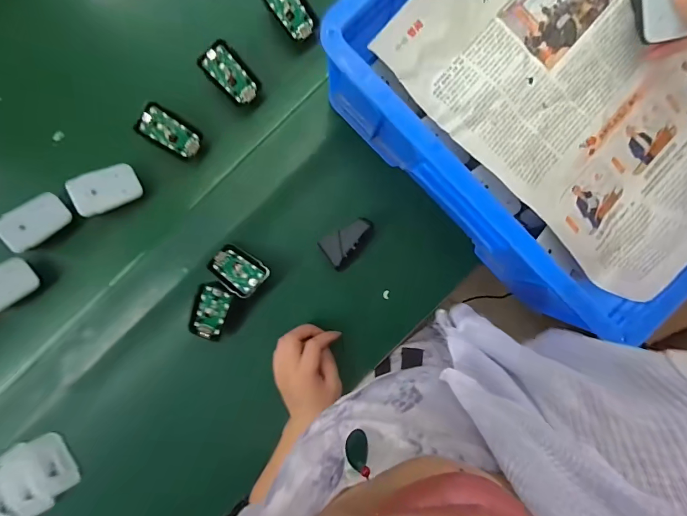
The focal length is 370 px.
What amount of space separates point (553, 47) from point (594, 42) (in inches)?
1.64

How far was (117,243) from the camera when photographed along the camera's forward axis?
429 millimetres

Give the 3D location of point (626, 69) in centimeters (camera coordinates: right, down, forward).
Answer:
(28.2, -18.8, 36.5)

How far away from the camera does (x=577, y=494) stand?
0.517 feet

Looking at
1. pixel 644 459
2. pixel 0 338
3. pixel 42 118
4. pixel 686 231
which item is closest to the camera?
pixel 644 459

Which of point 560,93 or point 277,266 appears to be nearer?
point 560,93

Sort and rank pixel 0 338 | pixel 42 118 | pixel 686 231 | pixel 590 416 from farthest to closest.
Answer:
pixel 42 118 > pixel 0 338 > pixel 686 231 > pixel 590 416

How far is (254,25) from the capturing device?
27.58 inches

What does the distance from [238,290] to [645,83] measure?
1.544 feet

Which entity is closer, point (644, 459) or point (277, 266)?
point (644, 459)

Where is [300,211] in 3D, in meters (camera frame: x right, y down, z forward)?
(-0.053, -0.057, 0.449)

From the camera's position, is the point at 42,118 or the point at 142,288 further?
the point at 42,118

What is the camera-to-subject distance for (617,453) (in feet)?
0.549

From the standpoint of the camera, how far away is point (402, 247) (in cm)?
45.7

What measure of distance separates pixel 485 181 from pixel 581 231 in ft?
0.359

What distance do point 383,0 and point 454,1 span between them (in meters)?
0.073

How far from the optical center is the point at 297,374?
0.407 meters

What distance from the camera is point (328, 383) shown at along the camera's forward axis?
41.3 cm

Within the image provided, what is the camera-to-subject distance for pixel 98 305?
1.453ft

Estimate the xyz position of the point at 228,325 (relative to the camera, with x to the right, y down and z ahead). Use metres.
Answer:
(-0.135, 0.079, 0.429)

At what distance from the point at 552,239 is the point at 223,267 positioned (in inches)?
14.01

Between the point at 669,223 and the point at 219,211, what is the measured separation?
1.624 feet

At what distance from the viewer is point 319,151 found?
0.440 m
